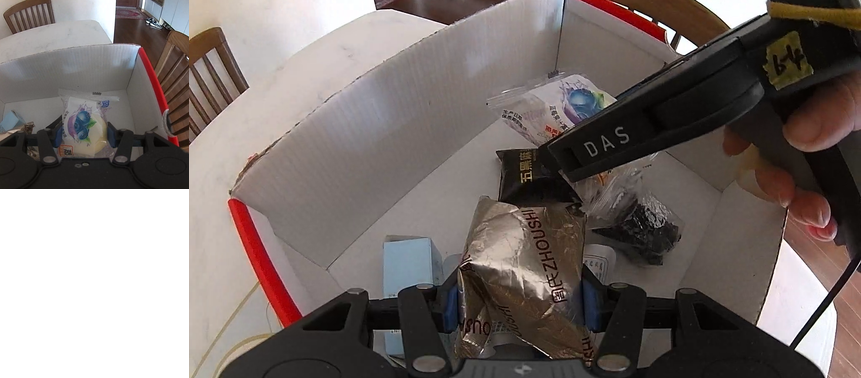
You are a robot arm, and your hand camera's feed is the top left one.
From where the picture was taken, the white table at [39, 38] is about 13.8 in away.
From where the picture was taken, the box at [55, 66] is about 6.5 in away.
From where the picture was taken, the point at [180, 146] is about 16.1 in away.
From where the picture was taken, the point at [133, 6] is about 86.7 in away.
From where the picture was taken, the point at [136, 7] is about 86.7 in away.
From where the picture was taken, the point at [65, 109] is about 5.1 in away.
